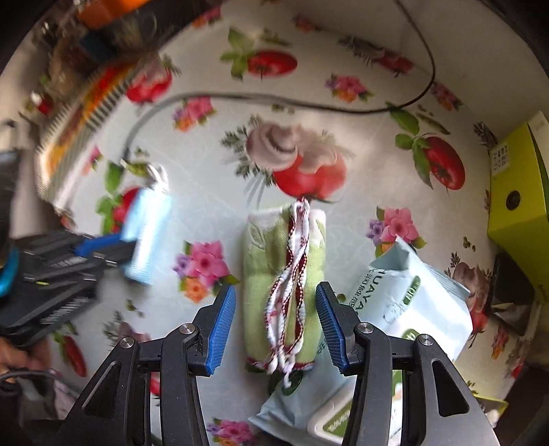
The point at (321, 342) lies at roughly 122 mm from the camera.
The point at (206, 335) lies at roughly 77 mm from the camera.
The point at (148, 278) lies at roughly 160 mm from the camera.
